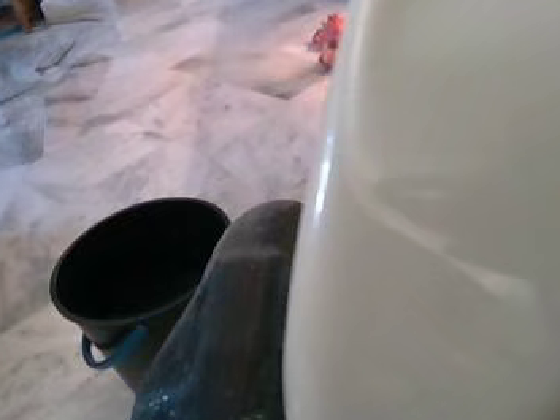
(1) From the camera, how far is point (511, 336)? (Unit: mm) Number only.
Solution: 59
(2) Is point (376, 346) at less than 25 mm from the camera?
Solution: no
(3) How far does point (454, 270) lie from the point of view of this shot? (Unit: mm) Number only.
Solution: 60
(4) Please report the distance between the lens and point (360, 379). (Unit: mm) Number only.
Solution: 64
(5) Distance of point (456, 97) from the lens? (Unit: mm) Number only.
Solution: 57
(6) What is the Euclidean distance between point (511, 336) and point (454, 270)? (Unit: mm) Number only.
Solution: 8
